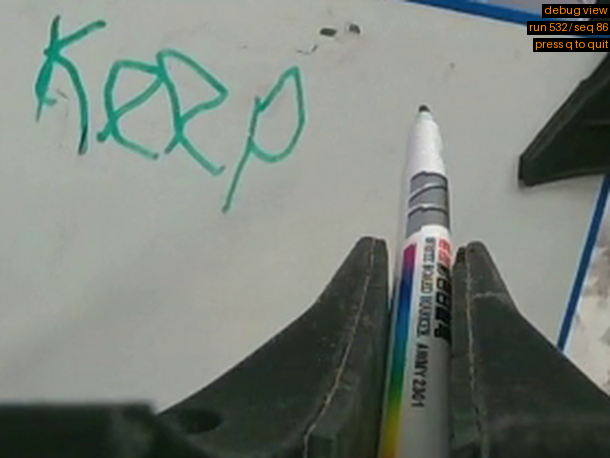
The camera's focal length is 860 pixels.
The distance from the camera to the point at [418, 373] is 11.2 centimeters.
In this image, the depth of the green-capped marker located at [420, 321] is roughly 12.4 centimeters.
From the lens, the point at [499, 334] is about 10.1 centimeters away.
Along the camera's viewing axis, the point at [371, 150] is 32.8 centimeters out.
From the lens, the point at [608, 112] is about 36.3 centimeters away.
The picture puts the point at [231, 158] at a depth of 30.5 centimeters.
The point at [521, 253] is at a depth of 38.9 centimeters.
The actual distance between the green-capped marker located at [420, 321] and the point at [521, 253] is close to 27.7 centimeters.
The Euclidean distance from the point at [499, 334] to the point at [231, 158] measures 21.3 centimeters.
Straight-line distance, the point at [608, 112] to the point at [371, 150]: 11.6 centimeters.
